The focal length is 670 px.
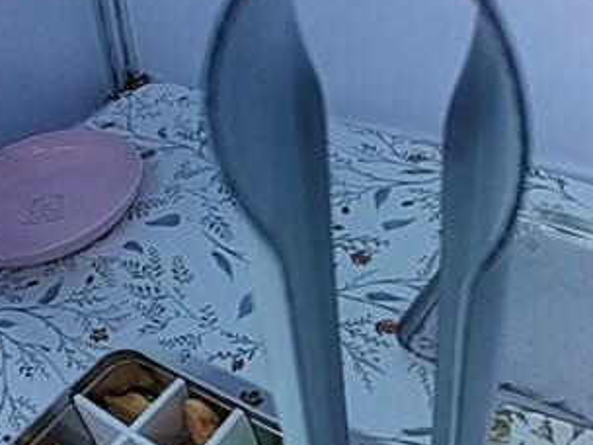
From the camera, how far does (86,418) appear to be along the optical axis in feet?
1.155

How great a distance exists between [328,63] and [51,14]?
1.112ft

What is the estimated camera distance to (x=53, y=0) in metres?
0.717

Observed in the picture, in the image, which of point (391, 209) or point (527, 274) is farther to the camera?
point (391, 209)

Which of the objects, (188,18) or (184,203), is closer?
(184,203)

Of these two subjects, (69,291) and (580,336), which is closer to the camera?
(580,336)

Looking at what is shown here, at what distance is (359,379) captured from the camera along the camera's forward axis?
1.343 ft

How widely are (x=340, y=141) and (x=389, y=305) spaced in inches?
8.98

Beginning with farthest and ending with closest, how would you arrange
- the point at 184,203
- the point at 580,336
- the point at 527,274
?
the point at 184,203 > the point at 527,274 > the point at 580,336

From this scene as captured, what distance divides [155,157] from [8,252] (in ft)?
0.595

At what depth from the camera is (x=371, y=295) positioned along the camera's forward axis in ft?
1.535

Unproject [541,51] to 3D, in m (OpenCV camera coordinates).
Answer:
(0.209, -0.146, 0.530)

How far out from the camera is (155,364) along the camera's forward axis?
0.367 metres

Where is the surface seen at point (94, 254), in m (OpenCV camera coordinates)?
(-0.167, 0.028, 0.536)

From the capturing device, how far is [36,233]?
1.827 feet

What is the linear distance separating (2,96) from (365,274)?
1.551ft

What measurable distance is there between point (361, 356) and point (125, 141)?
12.86 inches

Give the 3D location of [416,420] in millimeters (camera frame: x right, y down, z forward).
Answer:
(69, 118, 378)

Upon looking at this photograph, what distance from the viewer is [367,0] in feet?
1.959

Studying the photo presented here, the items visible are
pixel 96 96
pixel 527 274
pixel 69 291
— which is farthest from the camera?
pixel 96 96

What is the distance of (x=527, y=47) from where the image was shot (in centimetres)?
53.7

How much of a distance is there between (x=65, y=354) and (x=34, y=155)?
266 mm

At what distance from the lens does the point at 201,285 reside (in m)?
0.493
